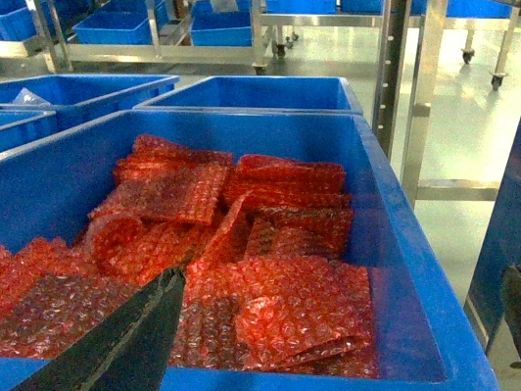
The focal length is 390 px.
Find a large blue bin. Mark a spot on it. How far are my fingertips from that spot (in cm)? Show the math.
Where the fingertips would meet: at (338, 284), depth ≈ 10.1 cm
Large blue bin: at (253, 93), depth ≈ 98.9 cm
Ahead = object depth - fingertip depth = 98.9 - 10.1 = 88.8 cm
Right of the fingertips ≈ -13.5 cm
Down from the fingertips ≈ -28.0 cm
Distance = sqrt(ahead^2 + right^2 + down^2) = sqrt(88.8^2 + (-13.5)^2 + (-28.0)^2) = 94.1 cm
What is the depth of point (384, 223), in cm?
25.0
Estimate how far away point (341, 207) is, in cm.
46.6
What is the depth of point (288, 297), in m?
0.27
